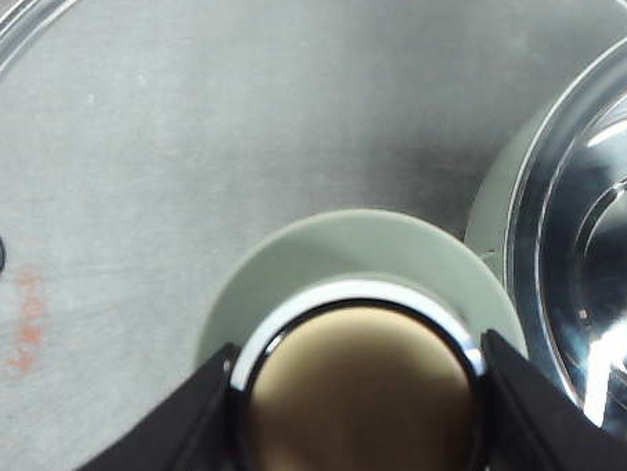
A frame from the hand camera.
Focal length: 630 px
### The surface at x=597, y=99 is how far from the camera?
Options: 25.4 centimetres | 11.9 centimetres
25.4 centimetres

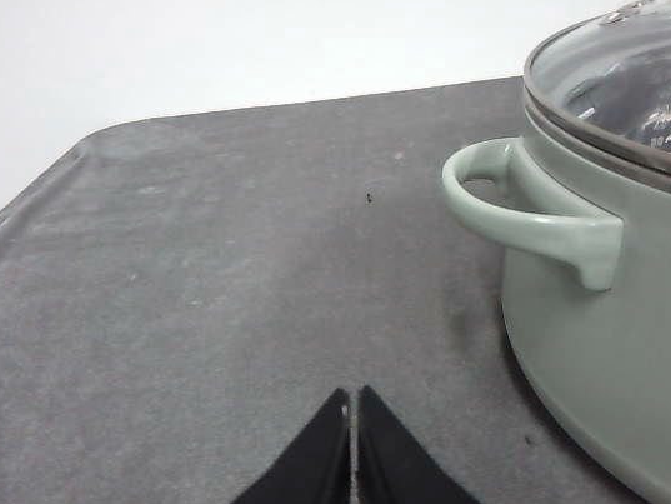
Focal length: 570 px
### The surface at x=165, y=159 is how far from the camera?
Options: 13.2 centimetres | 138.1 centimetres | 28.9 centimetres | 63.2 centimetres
63.2 centimetres

